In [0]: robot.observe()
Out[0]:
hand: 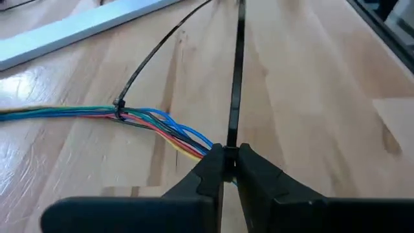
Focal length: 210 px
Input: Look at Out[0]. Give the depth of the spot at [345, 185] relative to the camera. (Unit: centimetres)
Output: That's 14.4 cm.
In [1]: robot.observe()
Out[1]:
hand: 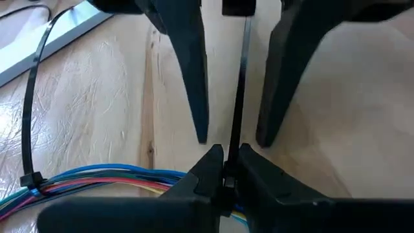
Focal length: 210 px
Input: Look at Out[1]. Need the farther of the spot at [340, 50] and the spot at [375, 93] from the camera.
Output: I think the spot at [340, 50].
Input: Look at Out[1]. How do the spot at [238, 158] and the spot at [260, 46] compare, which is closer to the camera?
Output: The spot at [238, 158] is nearer the lens.
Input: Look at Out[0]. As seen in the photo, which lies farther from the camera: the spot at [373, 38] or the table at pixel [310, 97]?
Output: I think the spot at [373, 38].
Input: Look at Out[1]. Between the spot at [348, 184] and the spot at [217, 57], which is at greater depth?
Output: Farther: the spot at [217, 57]
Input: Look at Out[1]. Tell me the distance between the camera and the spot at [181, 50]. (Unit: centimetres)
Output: 10.1 cm from the camera.
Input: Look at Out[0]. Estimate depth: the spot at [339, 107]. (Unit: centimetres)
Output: About 18.5 cm.
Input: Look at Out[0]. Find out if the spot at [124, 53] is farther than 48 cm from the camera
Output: No
